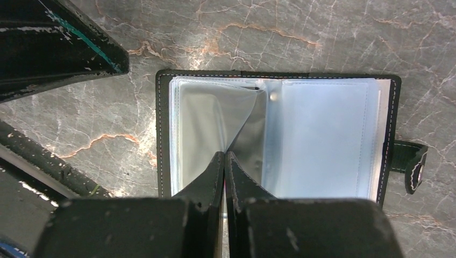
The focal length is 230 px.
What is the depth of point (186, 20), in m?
0.153
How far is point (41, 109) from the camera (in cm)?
17.5
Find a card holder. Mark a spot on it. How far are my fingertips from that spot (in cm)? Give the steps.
Where the fingertips would meet: at (225, 156), depth ≈ 14.9 cm
Card holder: at (304, 124), depth ≈ 15.0 cm
Forward = object depth - fingertip depth = 15.0 - 14.9 = 0.1 cm
Right of the fingertips ≈ 5.1 cm
Down from the fingertips ≈ -2.0 cm
Straight-line distance = sqrt(forward^2 + right^2 + down^2) = sqrt(0.1^2 + 5.1^2 + (-2.0)^2) = 5.5 cm
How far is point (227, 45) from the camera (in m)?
0.153
